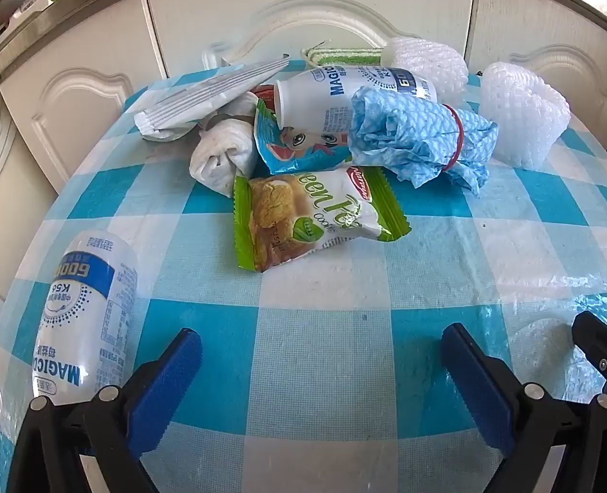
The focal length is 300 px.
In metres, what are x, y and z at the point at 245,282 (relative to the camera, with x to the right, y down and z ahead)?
(-0.027, 0.016, 0.134)

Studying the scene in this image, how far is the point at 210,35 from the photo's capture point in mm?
292

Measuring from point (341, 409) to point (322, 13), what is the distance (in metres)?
0.382

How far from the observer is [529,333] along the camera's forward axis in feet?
0.344

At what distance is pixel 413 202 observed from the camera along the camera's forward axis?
0.519ft

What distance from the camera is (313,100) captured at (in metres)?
0.139

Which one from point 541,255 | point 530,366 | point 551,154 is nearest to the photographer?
point 530,366

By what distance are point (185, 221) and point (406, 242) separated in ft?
0.400

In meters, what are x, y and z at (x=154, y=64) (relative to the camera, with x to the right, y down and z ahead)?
(-0.213, -0.253, 0.315)

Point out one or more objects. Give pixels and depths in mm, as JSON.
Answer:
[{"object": "white bottle", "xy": [86, 313], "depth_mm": 88}, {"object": "blue cloth roll", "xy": [422, 140], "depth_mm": 115}, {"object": "crumpled tissue", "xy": [223, 155], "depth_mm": 146}, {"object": "blue-and-white checked table", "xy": [326, 356], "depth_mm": 111}, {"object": "blue wrapper", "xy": [293, 150], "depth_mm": 159}, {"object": "green cookie wrapper", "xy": [312, 217], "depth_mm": 125}]

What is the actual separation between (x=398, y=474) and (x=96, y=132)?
580 millimetres

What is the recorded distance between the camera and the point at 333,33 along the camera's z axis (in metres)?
0.291

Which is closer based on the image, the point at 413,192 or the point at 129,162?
the point at 413,192

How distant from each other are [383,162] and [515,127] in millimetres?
122

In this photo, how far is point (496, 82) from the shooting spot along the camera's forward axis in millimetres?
148

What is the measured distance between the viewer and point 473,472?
0.074 metres

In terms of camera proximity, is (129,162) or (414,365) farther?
(129,162)

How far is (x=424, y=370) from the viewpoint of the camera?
0.103m
